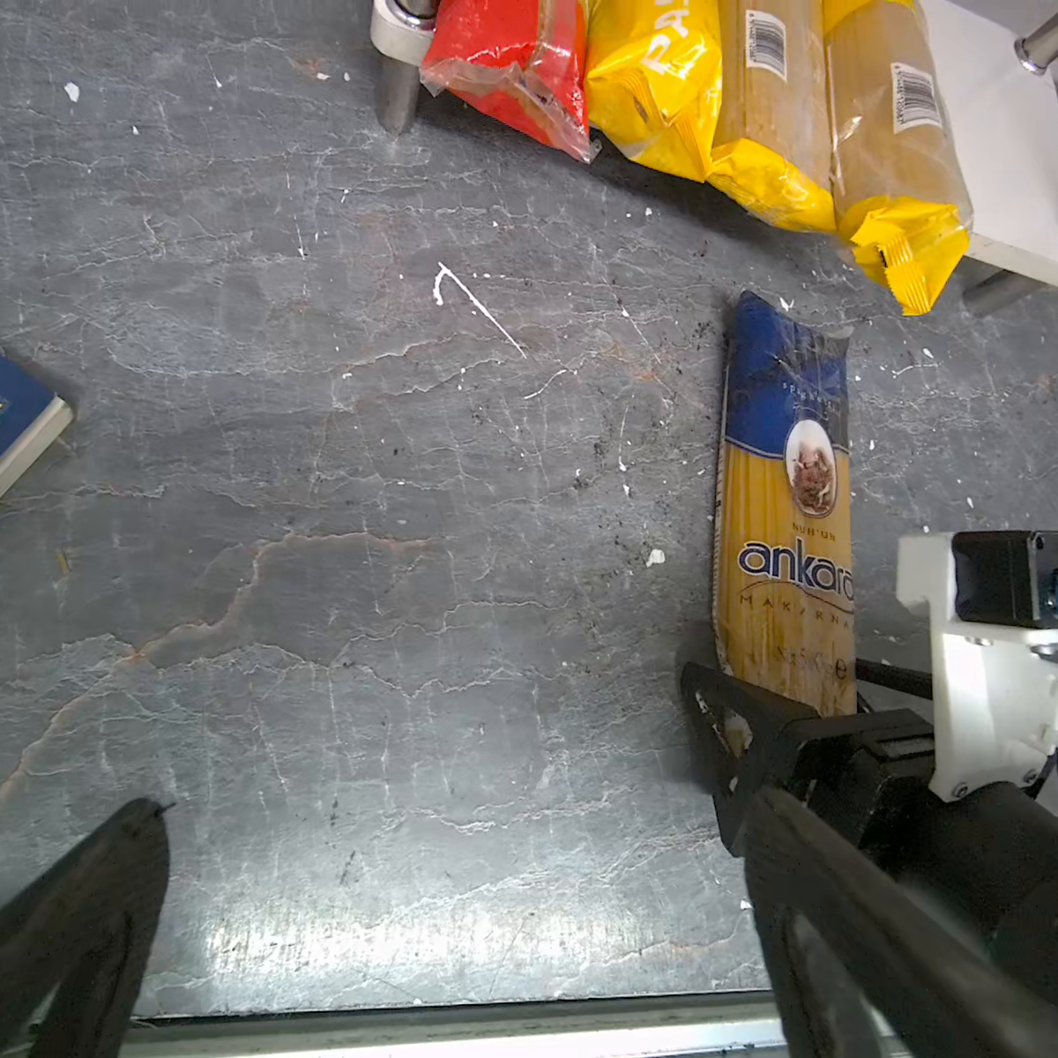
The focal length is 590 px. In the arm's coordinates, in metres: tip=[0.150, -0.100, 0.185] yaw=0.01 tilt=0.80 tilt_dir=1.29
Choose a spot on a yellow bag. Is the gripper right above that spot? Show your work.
Yellow bag: pixel (651, 71)
Where the gripper would land: (340, 752)
Error right in the image ≈ 0.110 m
Error up in the image ≈ 0.264 m
Image right, in the arm's axes = (cos(yaw), sin(yaw)) = (cos(0.01), sin(0.01)) = (1.000, 0.010)
Image up, in the arm's axes = (-sin(yaw), cos(yaw)) = (-0.010, 1.000)
Move = error right × image right + error up × image up = 0.110 × (1.000, 0.010) + 0.264 × (-0.010, 1.000) = (0.107, 0.265) m
Target = tip + move = (0.150, -0.100) + (0.107, 0.265) = (0.257, 0.165) m
Length of the move = √(0.107² + 0.265²) = 0.286 m
Lined up (within 0.02 m)? 0.286 ≥ 0.02, so no
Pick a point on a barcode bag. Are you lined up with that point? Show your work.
Barcode bag: pixel (905, 211)
Where the gripper would land: (340, 752)
Error right in the image ≈ 0.252 m
Error up in the image ≈ 0.232 m
Image right, in the arm's axes = (cos(yaw), sin(yaw)) = (cos(0.01), sin(0.01)) = (1.000, 0.010)
Image up, in the arm's axes = (-sin(yaw), cos(yaw)) = (-0.010, 1.000)
Move = error right × image right + error up × image up = 0.252 × (1.000, 0.010) + 0.232 × (-0.010, 1.000) = (0.250, 0.235) m
Target = tip + move = (0.150, -0.100) + (0.250, 0.235) = (0.400, 0.135) m
Length of the move = √(0.250² + 0.235²) = 0.343 m
Lined up (within 0.02 m)? 0.343 ≥ 0.02, so no
